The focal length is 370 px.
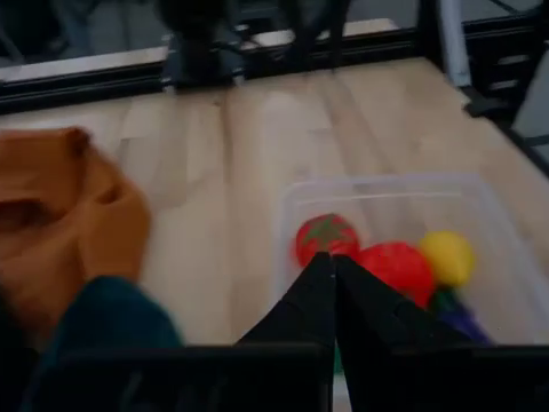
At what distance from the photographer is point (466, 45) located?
591 millimetres

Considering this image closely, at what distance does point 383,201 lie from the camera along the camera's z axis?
14.76 inches

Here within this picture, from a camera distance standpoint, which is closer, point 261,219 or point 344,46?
point 261,219

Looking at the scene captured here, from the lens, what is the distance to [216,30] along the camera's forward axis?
1.829ft

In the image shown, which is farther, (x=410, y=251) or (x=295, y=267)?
(x=295, y=267)

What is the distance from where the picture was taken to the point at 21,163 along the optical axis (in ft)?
1.39

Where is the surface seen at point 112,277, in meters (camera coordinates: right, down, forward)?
(-0.126, 0.056, 0.297)

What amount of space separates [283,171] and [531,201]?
260mm

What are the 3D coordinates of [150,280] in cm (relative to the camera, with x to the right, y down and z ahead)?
(-11.0, 6.7, 33.7)

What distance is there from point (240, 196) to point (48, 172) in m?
0.21

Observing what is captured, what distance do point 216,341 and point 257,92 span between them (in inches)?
15.54

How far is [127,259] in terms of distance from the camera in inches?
13.32

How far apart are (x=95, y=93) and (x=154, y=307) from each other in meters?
0.44

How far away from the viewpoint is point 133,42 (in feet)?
10.09

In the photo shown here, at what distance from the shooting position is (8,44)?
2.10 metres

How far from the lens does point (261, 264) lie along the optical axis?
1.101 ft

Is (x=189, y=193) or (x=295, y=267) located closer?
(x=295, y=267)
